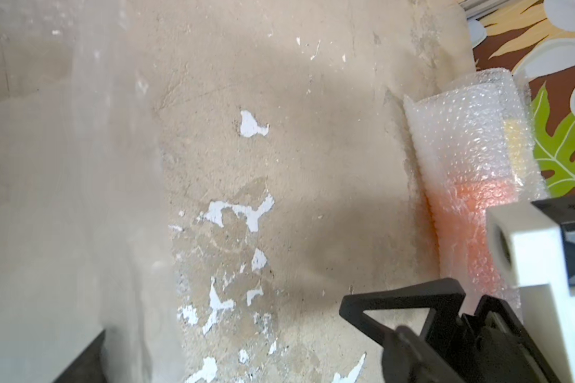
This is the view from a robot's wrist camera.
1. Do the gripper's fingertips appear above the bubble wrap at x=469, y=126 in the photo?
No.
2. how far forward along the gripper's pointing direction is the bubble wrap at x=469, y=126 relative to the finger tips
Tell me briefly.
Something like 29.6 centimeters.
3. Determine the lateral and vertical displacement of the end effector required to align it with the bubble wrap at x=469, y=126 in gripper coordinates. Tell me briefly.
Go 23.7 centimeters right and 6.6 centimeters down.
